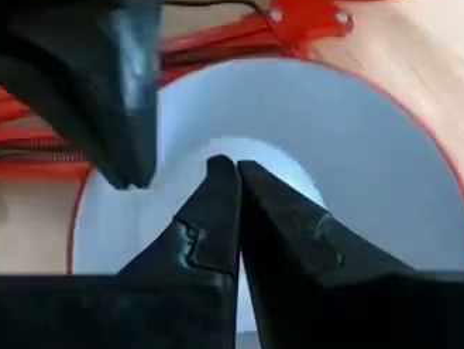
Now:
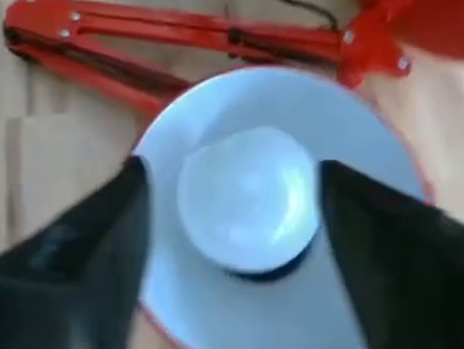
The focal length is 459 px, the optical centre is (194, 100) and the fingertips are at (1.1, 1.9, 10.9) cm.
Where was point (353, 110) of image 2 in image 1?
[318, 77]
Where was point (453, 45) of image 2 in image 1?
out of view
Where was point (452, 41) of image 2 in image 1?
out of view
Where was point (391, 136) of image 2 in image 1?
[372, 90]
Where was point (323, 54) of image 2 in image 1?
[258, 42]
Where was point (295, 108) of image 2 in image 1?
[251, 99]
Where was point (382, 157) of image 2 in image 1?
[365, 118]
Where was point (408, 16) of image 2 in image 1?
out of view
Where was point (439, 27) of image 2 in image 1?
out of view
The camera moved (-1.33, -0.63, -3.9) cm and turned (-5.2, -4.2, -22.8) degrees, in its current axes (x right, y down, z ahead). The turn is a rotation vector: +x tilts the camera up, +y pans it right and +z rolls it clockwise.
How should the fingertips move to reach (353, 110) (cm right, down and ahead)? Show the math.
Same point in image 1: (318, 77)
Lens distortion: small
Corrected for the turn = (318, 77) rotated by (5.2, 4.2, 22.8) degrees = (362, 93)
Parallax in y = 93 - 110 = -17 px
Pixels from centre = 93 - 100 = -7 px
Depth = (focal length * move down - pixels from centre * move ahead) / parallax = (459 * (-0.63) - (-7) * (-3.9)) / (-17) = (-289.17 - 27.3) / (-17) = -316.47 / (-17) = 18.6 cm
Right of the camera = (x - centre x) * depth / focal length = (353 - 194) * 18.6 / 459 = 6.4 cm
Down from the camera = (y - centre y) * depth / focal length = (110 - 100) * 18.6 / 459 = 0.4 cm
Offset = (right, down, depth) - fingertips = (6.4, 0.4, 18.6) - (1.1, 1.9, 10.9) = (5.3, -1.5, 7.7) cm
Is that point where the fingertips would close? no
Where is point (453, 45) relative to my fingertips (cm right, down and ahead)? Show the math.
Same point in image 1: out of view, so can't triangulate
Depth ≈ 30.4 cm
Right of the camera ≈ 17.3 cm
Down from the camera ≈ -3.7 cm
Offset = (right, down, depth) - fingertips = (17.3, -3.7, 30.4) - (1.1, 1.9, 10.9) = (16.2, -5.6, 19.5) cm
Is that point where the fingertips would close? no
